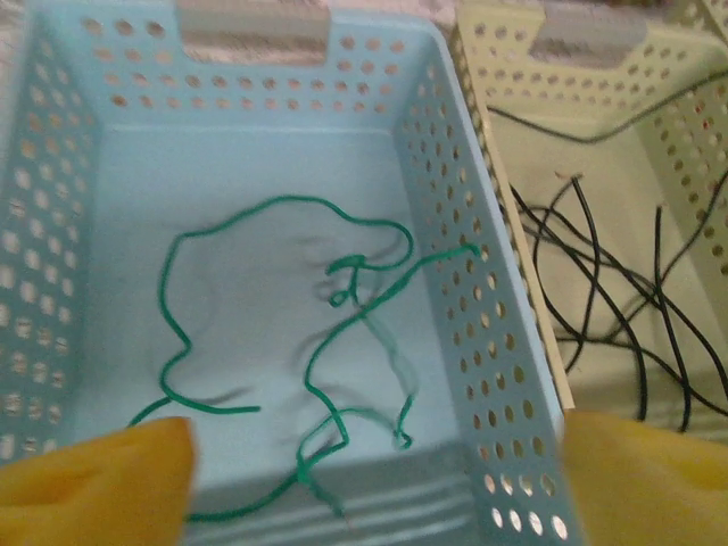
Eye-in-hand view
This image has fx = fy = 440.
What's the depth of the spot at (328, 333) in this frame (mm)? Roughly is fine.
250
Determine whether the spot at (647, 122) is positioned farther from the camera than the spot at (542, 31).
yes
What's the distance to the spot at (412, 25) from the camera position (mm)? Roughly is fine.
250
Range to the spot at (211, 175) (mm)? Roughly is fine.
275
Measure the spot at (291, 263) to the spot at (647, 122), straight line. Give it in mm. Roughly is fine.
322
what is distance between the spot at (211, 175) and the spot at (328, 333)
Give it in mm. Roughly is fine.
124
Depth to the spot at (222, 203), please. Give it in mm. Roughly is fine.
269
